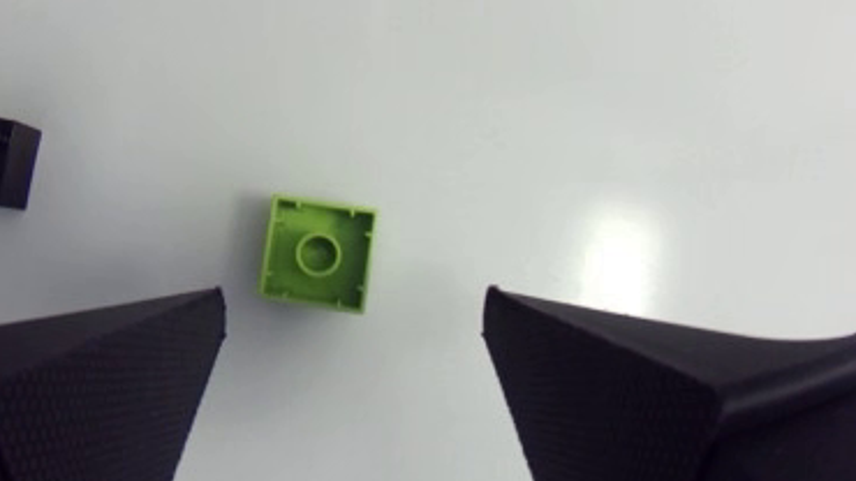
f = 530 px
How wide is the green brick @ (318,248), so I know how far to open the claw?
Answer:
Around 31 millimeters
